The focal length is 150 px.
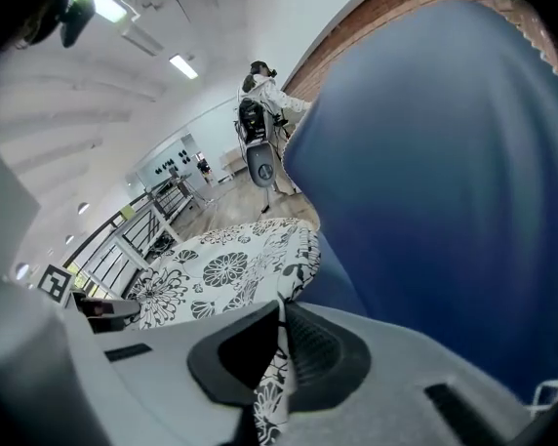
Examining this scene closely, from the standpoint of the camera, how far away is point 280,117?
1191 mm

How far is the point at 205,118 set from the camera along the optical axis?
3.64m

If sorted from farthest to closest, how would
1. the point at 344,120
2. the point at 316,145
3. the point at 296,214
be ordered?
1. the point at 296,214
2. the point at 316,145
3. the point at 344,120

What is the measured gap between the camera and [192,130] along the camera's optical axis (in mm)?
3733

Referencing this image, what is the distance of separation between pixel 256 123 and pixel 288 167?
1.19 meters

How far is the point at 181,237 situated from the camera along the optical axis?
7.123 feet

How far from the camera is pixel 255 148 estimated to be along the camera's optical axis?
1.36 metres

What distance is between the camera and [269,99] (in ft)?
3.51

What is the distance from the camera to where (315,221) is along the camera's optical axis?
1178 millimetres

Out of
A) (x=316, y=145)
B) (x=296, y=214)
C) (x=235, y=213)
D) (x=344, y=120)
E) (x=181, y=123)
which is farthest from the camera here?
(x=181, y=123)

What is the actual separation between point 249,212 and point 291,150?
1.56 meters

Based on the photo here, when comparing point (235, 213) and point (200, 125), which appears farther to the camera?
point (200, 125)

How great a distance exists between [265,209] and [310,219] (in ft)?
2.06

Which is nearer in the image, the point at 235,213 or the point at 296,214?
the point at 296,214

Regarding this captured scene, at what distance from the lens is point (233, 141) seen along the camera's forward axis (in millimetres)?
4083

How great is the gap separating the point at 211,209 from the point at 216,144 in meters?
2.62

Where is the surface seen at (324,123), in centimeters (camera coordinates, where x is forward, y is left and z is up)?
(21.1, -7.3, 16.3)

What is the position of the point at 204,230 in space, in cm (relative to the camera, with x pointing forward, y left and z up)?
(198.3, 107.2, -10.4)

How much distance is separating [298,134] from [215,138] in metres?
4.81

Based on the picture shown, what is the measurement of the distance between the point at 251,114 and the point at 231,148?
3.40m

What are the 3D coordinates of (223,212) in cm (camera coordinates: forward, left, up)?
(221.0, 85.5, 17.2)

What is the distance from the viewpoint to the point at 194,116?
3.54 m

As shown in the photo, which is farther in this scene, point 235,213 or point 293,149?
point 235,213
